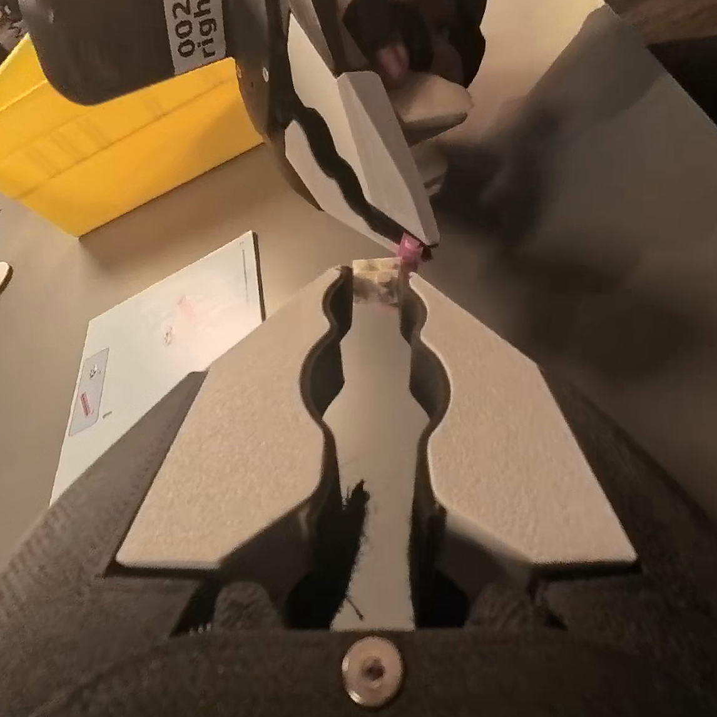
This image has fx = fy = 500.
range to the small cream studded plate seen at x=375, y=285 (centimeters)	14.6
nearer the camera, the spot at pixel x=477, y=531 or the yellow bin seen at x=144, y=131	spot at pixel x=477, y=531
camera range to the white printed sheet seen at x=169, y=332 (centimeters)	28.9
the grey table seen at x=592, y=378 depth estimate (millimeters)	168
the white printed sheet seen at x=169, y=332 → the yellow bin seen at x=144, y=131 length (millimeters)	156
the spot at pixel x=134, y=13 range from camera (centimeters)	20.0
